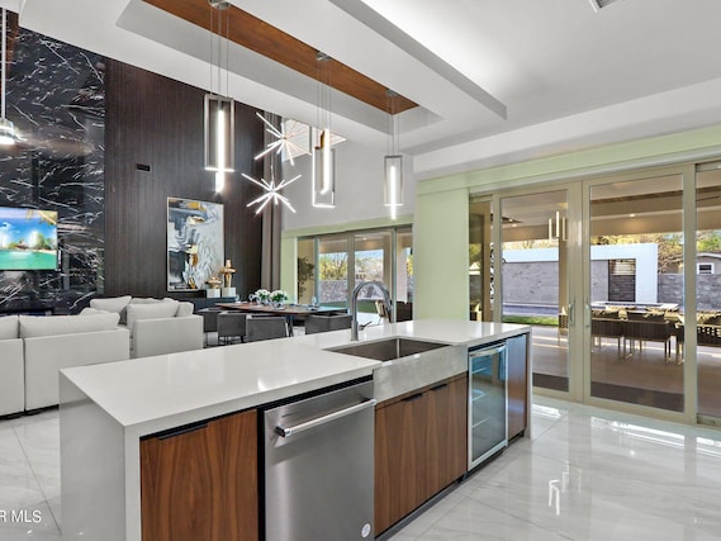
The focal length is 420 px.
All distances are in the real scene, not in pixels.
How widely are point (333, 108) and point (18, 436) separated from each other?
3690mm

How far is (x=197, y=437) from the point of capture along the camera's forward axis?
1.27 metres

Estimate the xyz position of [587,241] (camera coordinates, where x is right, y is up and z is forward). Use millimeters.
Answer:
(2324, 298, 4327)

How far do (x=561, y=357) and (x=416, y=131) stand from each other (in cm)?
290

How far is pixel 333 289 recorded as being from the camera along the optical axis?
8.32m

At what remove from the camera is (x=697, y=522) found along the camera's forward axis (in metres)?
2.23

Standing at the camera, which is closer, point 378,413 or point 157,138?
point 378,413

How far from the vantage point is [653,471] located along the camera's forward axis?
2.81 m

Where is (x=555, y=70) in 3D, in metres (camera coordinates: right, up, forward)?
(1.47, 1.51, 3.19)

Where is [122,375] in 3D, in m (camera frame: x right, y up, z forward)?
(-0.94, -0.41, 1.65)

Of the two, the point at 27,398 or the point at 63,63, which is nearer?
the point at 27,398

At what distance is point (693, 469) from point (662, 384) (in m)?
1.34

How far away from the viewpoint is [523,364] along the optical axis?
10.8ft

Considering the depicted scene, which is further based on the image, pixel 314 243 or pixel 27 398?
pixel 314 243

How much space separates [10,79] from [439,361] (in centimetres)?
790

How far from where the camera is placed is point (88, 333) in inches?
164

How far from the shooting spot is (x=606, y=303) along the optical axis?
4.24 metres

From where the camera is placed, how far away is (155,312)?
18.9 ft

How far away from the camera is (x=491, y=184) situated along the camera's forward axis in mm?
4894

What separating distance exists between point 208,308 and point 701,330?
280 inches

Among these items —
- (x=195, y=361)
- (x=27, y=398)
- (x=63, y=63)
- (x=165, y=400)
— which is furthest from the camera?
(x=63, y=63)

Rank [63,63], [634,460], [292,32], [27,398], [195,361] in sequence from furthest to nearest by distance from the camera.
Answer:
[63,63] → [27,398] → [634,460] → [292,32] → [195,361]

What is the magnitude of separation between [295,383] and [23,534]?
1741 mm
